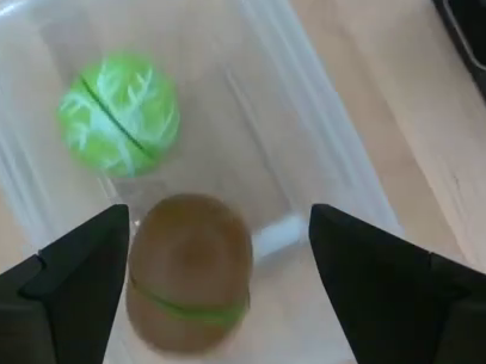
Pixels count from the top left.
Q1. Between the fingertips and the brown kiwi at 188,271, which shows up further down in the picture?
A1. The brown kiwi at 188,271.

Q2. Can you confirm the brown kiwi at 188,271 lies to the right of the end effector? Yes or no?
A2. No.

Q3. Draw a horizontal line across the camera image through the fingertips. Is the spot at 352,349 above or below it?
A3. Below.

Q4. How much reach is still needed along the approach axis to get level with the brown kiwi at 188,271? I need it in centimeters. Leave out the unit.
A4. 2.3

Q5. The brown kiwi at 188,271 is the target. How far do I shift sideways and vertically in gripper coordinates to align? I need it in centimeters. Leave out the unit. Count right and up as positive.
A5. (-1.0, -3.3)

